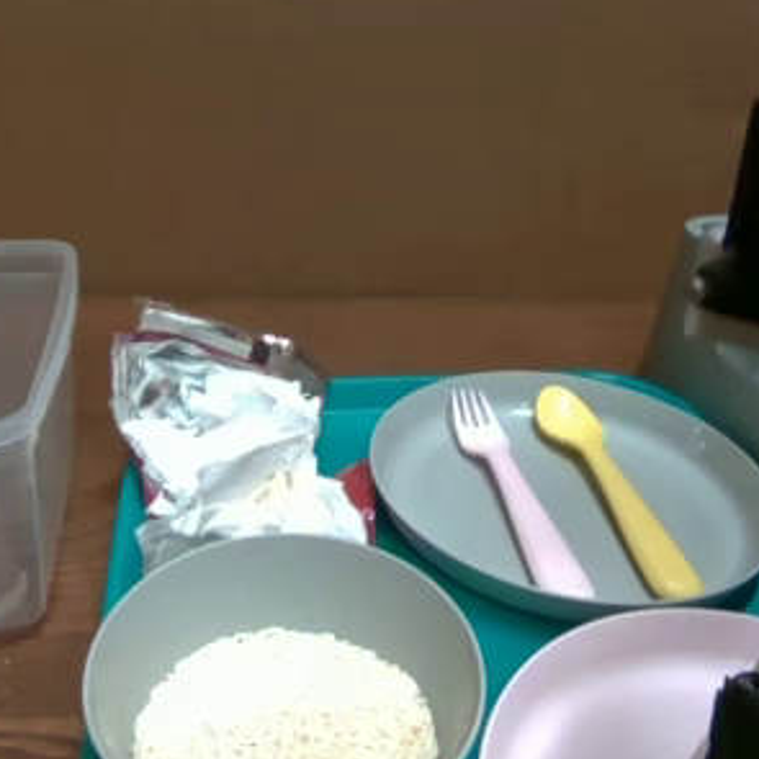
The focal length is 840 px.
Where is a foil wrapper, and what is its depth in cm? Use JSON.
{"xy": [219, 389], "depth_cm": 38.8}
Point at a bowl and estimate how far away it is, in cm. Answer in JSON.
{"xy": [294, 582], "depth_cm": 30.3}
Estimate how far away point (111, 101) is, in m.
0.56
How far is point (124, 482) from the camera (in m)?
0.39
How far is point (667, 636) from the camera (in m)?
0.30
